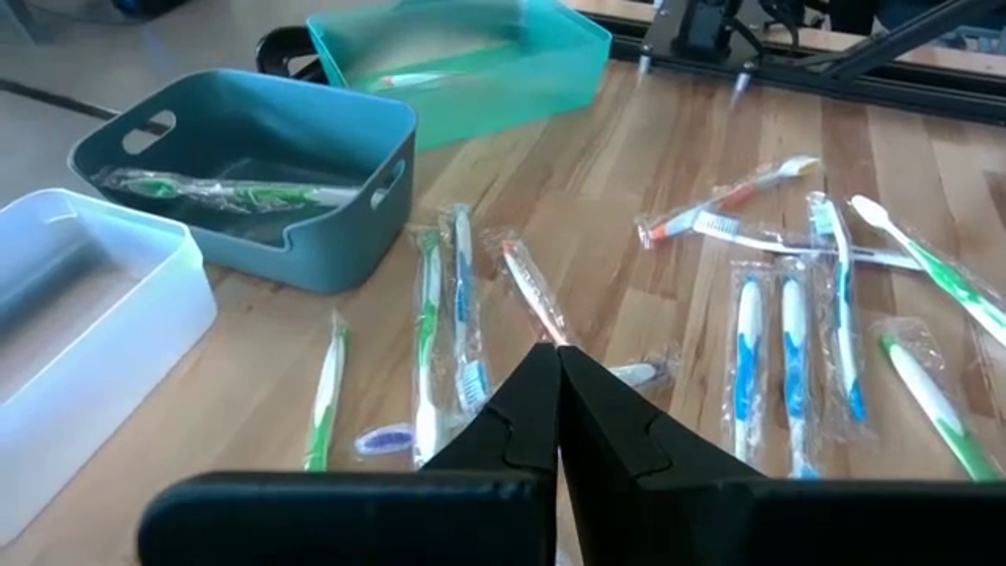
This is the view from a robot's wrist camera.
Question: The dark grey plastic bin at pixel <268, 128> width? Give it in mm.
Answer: 219 mm

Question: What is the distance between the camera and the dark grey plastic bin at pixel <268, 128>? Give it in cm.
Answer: 42.8 cm

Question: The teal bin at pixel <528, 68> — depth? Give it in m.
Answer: 0.467 m

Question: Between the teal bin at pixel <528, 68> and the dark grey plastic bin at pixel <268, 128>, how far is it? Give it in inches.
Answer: 9.3 in

